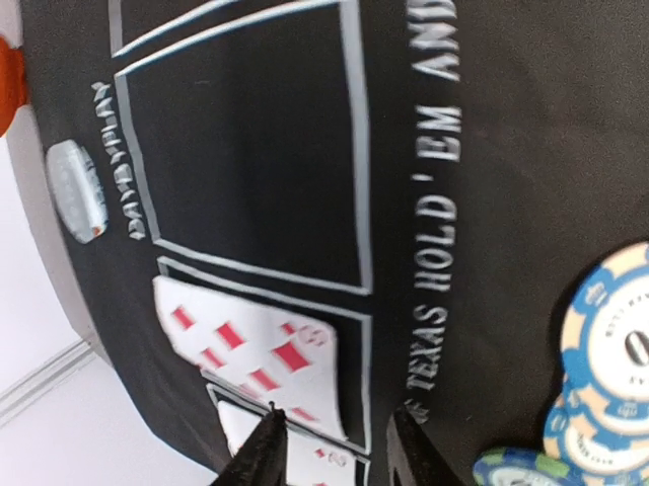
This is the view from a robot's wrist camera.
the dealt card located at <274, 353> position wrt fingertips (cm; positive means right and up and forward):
[-2.2, 0.8, 2.4]
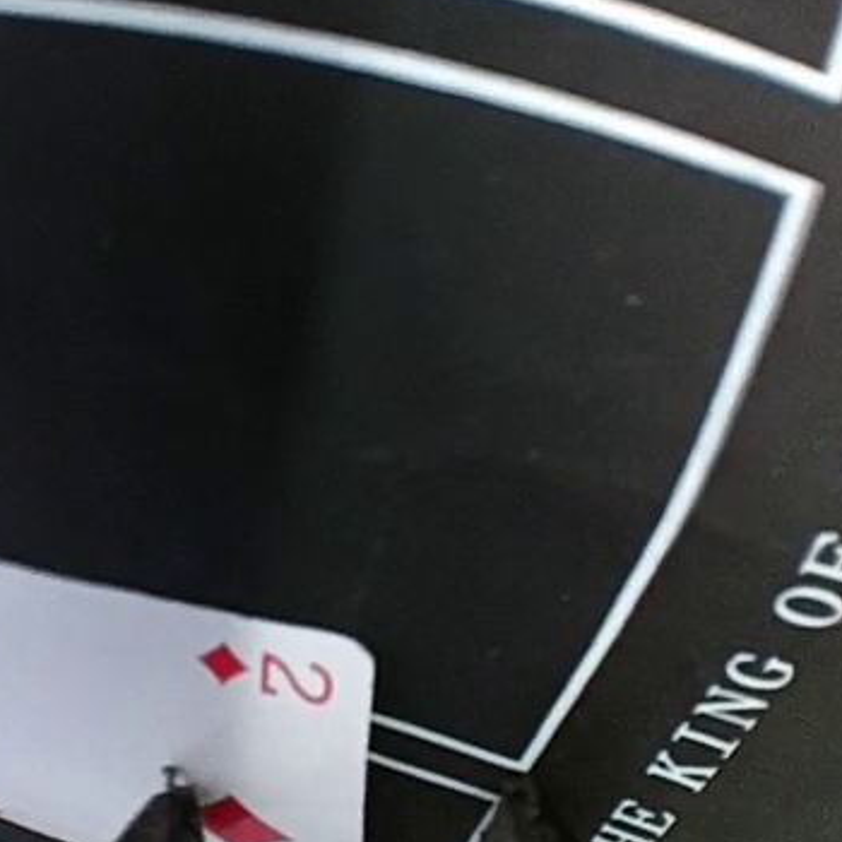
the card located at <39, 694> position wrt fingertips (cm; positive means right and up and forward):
[-4.4, 0.7, 1.5]
